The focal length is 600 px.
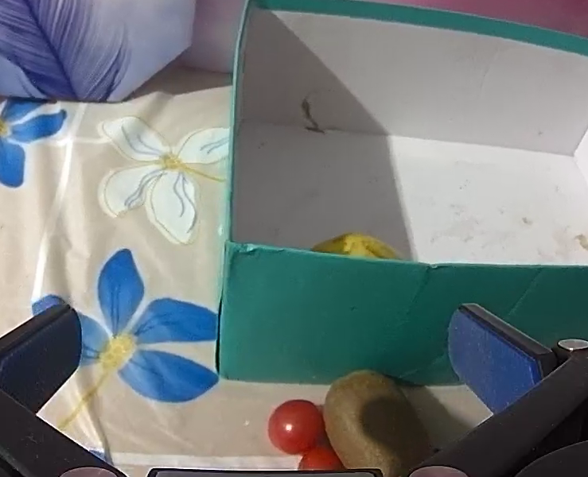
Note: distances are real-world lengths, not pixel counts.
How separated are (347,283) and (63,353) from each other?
13.1cm

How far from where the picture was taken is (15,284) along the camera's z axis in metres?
0.311

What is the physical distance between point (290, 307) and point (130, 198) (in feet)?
0.538

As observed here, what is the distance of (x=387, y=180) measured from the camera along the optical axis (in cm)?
40.6

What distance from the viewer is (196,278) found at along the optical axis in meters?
0.336

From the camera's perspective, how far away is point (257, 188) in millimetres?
383

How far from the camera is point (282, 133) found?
0.420m

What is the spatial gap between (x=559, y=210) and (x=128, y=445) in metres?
0.331

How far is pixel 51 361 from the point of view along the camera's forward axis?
0.117 metres

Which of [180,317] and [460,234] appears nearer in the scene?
[180,317]

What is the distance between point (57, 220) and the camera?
34.4 cm

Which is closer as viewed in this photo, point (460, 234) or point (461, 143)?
point (460, 234)

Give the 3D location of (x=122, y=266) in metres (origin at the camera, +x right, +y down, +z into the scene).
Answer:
(-0.098, 0.017, 0.332)

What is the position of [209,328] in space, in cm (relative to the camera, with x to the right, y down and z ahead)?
(-4.5, 4.9, 31.7)

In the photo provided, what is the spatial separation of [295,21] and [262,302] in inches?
7.98

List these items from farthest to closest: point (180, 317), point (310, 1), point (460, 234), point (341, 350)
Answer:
point (460, 234)
point (310, 1)
point (180, 317)
point (341, 350)

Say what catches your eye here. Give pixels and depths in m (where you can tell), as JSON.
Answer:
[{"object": "yellow fruit", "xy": [357, 246]}, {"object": "kiwi", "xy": [368, 416], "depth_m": 0.258}, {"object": "box", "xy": [461, 292]}]

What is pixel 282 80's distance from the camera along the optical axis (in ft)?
1.308
